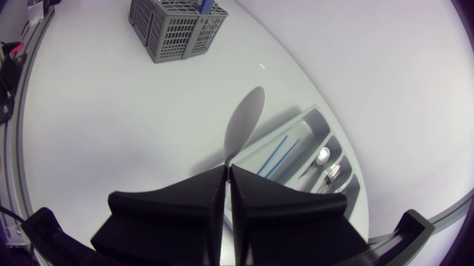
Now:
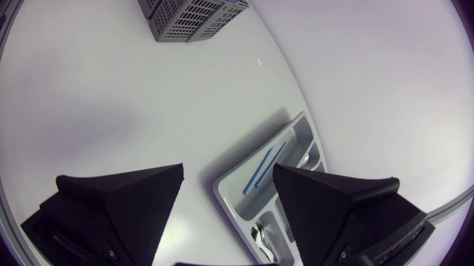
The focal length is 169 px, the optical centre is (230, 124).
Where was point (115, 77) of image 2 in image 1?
[120, 94]
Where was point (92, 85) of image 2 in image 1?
[102, 101]
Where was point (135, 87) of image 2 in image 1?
[136, 99]
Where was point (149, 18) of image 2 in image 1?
[145, 45]
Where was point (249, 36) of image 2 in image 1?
[250, 44]
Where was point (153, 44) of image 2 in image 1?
[152, 66]
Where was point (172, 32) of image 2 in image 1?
[164, 53]
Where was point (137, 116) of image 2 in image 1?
[137, 121]
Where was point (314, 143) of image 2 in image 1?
[332, 136]
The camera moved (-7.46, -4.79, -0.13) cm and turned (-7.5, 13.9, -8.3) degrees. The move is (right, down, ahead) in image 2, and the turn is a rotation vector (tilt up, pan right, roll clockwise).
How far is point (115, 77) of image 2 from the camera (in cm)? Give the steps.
In image 1: (120, 94)
Lens distortion: too large to triangulate
Depth ≈ 18.2 cm
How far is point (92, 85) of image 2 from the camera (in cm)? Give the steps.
In image 1: (102, 101)
Lens distortion: too large to triangulate
Depth ≈ 15.6 cm
